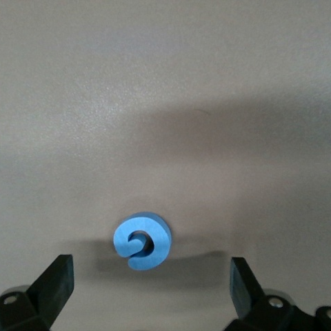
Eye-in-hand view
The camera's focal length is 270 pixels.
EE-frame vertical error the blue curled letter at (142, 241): Up 0.021m.
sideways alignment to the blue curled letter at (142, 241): Left 0.005m.
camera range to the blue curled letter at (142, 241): 0.153m.
